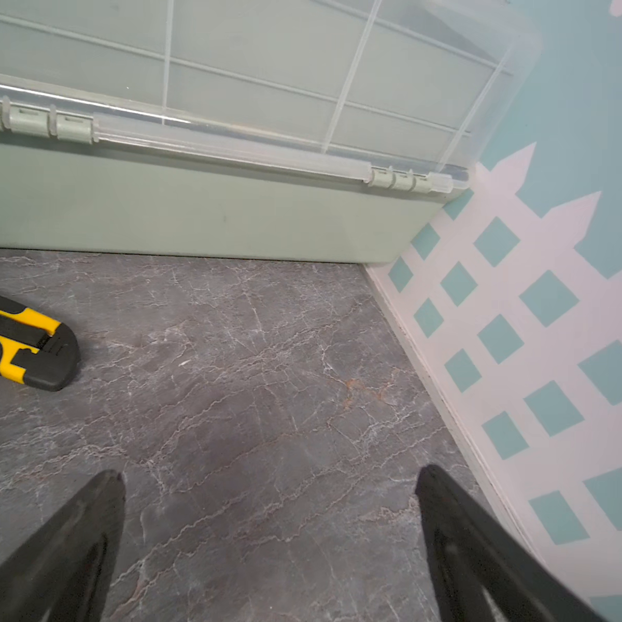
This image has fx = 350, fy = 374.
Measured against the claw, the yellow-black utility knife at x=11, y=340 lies left.
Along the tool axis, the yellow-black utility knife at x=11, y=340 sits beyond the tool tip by 10.4 cm.
